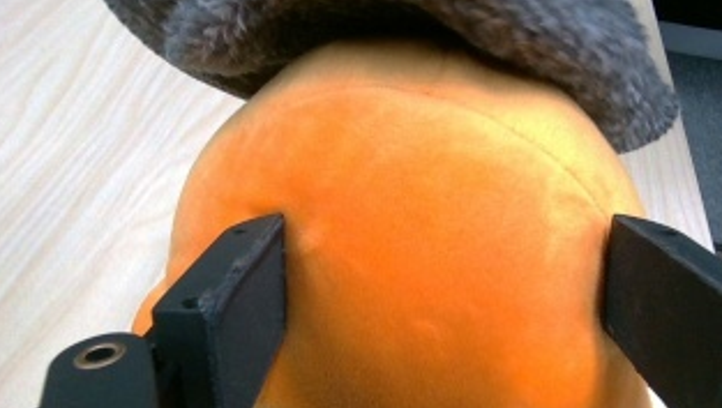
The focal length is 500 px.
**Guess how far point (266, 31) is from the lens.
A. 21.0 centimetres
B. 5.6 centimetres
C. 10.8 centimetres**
C

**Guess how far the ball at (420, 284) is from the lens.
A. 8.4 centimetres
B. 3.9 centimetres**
A

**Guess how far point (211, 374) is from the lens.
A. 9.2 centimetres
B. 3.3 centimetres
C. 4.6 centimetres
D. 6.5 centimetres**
D

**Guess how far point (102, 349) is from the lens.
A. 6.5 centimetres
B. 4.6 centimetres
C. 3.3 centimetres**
A

